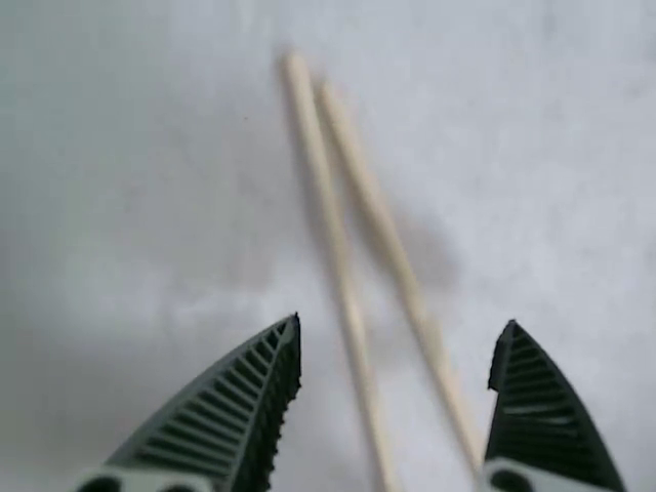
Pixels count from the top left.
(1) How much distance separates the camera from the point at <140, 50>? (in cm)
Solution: 12.2 cm
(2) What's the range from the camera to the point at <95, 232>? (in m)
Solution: 0.145 m
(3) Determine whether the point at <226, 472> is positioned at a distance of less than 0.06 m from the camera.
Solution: Nope
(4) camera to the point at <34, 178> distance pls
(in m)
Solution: 0.137 m
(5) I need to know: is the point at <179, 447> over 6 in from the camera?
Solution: Nope
